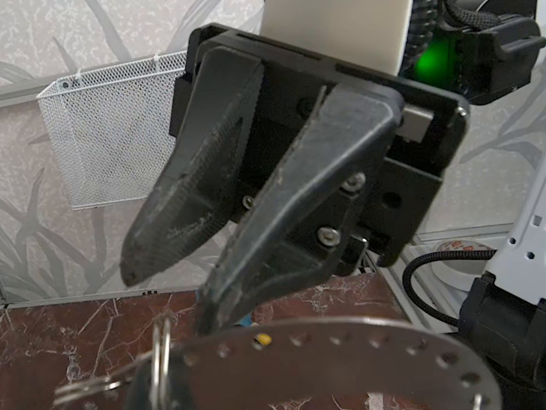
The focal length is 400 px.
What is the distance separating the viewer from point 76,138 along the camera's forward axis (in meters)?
0.60

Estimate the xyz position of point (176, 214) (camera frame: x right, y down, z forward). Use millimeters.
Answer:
(-26, 3, 108)

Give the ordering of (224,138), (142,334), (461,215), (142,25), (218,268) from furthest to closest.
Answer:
1. (461,215)
2. (142,334)
3. (142,25)
4. (224,138)
5. (218,268)

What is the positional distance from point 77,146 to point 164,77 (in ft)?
0.58

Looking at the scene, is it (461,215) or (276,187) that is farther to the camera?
(461,215)

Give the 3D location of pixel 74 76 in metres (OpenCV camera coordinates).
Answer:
(-0.305, -0.186, 0.562)

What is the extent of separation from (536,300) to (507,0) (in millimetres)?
273

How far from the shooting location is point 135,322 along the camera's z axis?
0.66 m

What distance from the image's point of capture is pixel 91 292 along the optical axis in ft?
2.58

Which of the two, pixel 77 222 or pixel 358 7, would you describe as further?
pixel 77 222

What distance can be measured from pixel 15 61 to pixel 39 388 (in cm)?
47.9

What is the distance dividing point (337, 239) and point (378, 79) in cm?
5.3

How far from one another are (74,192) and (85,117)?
116mm

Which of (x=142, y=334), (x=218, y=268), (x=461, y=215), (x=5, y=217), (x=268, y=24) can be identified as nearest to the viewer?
(x=218, y=268)

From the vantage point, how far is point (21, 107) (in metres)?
0.60

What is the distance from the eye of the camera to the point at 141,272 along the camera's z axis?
0.337ft

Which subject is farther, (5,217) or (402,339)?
(5,217)

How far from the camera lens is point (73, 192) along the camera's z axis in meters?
0.60

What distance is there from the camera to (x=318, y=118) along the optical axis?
126mm

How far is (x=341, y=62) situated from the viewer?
0.15 m

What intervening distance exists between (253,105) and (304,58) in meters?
0.02

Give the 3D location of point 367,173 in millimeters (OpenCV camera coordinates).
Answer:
(27, -10, 139)

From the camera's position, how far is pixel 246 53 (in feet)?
0.46
